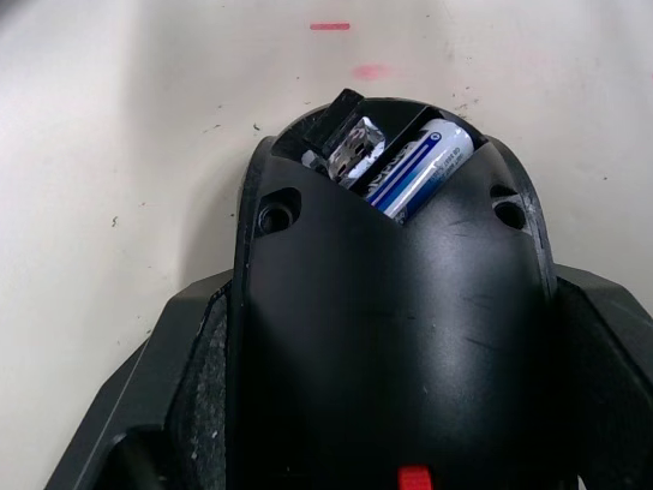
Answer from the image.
What's the distance from my viewpoint to pixel (570, 489)? Give it in cm. Just the number.
7.5
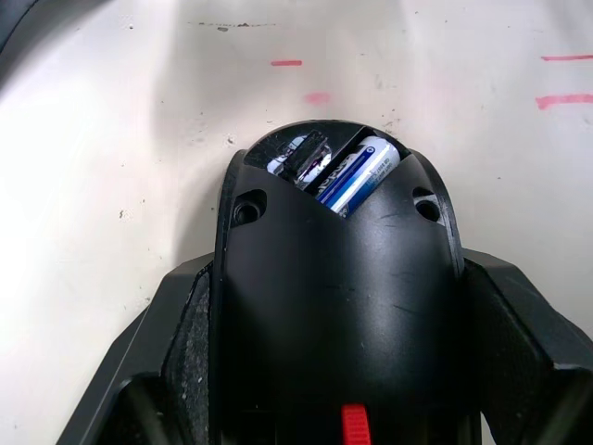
What's the distance from my viewpoint to the battery at (357, 175)? Give it in cm. Just the number.
9.0
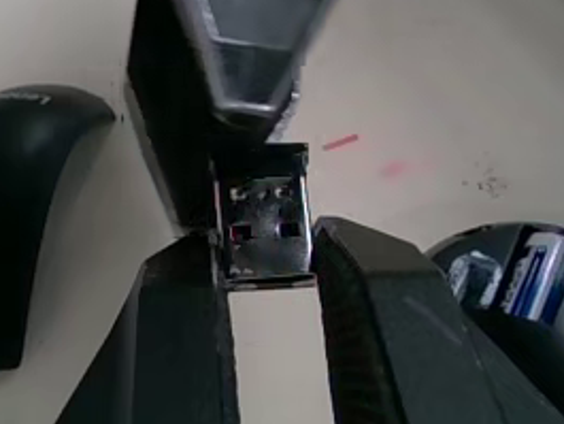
What's the distance from my viewpoint to the battery at (528, 278)? Give it in cm. Just the number.
19.9
